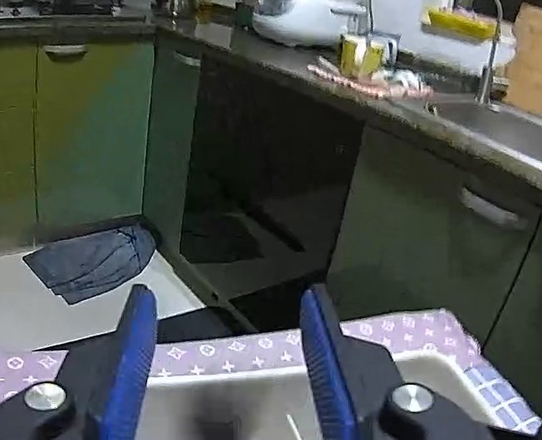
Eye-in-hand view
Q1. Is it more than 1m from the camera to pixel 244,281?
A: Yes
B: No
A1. A

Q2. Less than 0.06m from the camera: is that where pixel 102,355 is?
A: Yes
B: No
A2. B

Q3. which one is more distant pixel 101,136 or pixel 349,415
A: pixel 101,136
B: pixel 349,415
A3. A

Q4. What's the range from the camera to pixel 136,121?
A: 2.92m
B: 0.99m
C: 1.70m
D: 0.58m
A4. C

